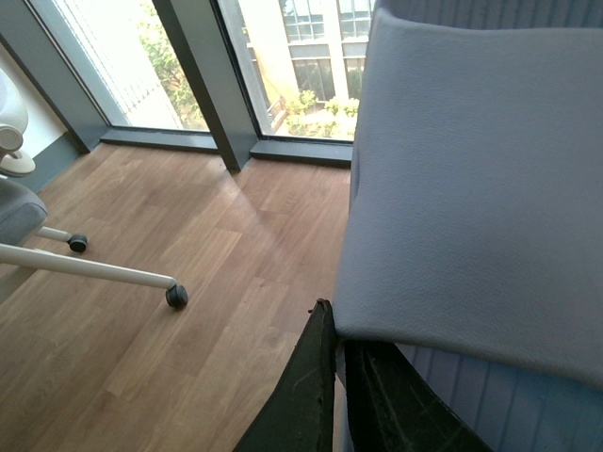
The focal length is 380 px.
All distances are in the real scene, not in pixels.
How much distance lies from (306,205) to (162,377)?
614mm

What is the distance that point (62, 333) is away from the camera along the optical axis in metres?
1.033

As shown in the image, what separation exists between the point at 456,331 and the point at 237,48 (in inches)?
50.70

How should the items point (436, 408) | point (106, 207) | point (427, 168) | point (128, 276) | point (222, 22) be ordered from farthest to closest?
1. point (106, 207)
2. point (222, 22)
3. point (128, 276)
4. point (427, 168)
5. point (436, 408)

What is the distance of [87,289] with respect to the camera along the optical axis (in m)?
1.135

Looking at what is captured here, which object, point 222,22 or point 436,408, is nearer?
point 436,408

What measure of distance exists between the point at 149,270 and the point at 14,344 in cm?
41.1

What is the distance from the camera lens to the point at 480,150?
0.275ft

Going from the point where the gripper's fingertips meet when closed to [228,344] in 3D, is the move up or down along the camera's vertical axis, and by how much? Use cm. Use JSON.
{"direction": "down", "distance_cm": 24.8}

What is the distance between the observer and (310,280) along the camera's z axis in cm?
95.9

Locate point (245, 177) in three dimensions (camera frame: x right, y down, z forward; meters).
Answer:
(-0.197, -0.190, 1.344)

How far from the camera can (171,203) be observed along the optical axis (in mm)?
1343

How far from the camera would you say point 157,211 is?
1.331 metres

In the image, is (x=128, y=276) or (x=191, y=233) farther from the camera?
(x=191, y=233)

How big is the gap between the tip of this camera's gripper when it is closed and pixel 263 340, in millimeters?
811

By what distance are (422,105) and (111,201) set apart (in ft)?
5.105

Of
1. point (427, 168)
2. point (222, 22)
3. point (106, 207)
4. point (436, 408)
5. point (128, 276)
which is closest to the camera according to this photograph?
point (436, 408)

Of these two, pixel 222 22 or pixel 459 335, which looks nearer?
pixel 459 335

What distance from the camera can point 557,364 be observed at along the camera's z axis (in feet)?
0.212

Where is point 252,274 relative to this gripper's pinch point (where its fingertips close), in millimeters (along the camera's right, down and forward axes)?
(-138, 98, 919)

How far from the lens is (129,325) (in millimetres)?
1001

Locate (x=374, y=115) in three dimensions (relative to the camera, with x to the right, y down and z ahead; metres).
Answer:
(0.019, -0.030, 0.096)

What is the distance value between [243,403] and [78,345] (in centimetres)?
52.3

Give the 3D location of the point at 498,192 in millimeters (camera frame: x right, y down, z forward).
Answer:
(42, -8, 78)

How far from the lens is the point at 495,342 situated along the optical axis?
2.61 inches

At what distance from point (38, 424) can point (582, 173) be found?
1.135 metres

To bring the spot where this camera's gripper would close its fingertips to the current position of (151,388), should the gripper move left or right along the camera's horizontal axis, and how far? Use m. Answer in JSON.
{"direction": "left", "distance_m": 0.353}
